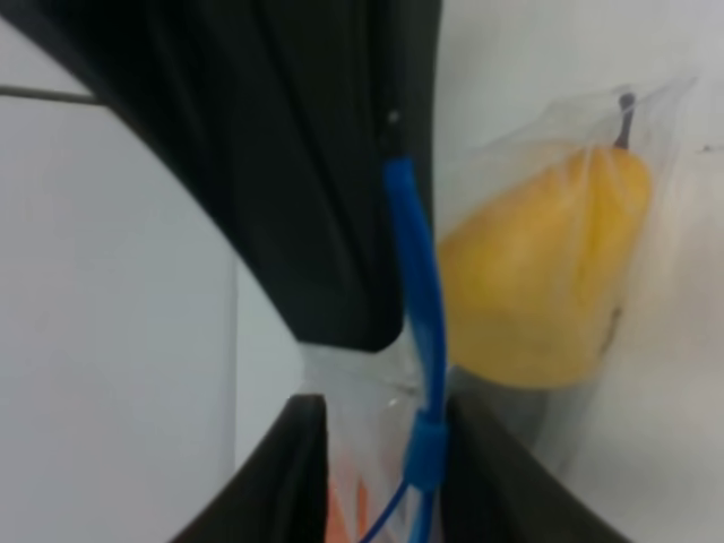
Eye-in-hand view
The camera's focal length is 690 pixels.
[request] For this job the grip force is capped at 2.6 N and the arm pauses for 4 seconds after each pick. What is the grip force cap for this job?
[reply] The grip force is capped at 2.6 N.
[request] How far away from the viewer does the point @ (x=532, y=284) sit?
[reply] 7.4 in.
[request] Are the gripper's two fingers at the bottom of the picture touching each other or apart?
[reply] Apart
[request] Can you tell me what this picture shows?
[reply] A blurry close-up from a gripper's camera shows dark gripper parts with a blue cord-like strip in front of a clear plastic bag holding a rounded yellow-orange item, with something orange-red lower down, against a pale background.
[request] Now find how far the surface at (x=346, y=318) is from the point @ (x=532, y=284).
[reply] 4.0 in.
